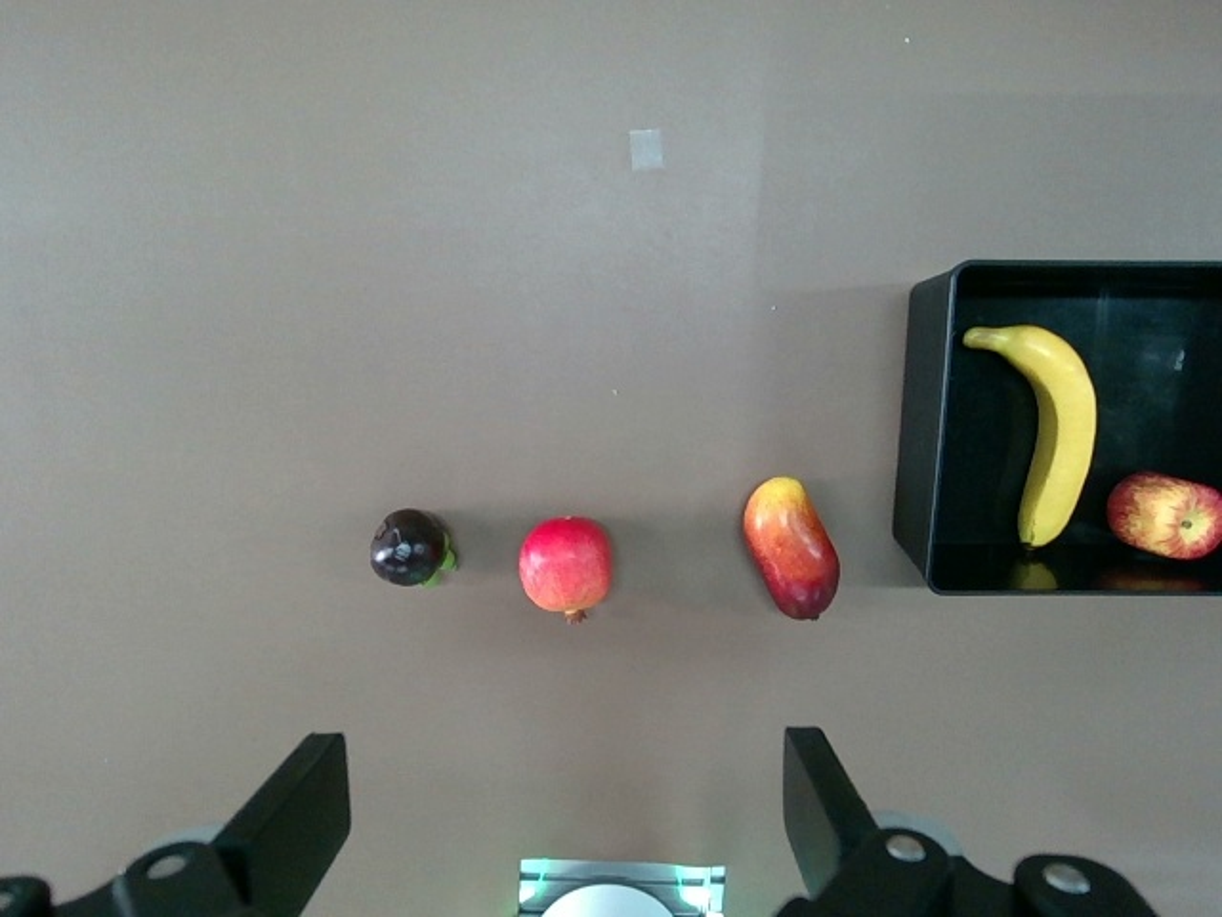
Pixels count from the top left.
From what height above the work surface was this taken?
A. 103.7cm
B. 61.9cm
B. 61.9cm
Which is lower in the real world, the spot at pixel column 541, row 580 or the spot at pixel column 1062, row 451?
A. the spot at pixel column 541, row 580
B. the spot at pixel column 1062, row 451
B. the spot at pixel column 1062, row 451
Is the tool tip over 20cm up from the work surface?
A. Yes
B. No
A. Yes
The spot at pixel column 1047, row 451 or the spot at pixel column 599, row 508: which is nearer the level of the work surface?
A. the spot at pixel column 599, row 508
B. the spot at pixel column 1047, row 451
A. the spot at pixel column 599, row 508
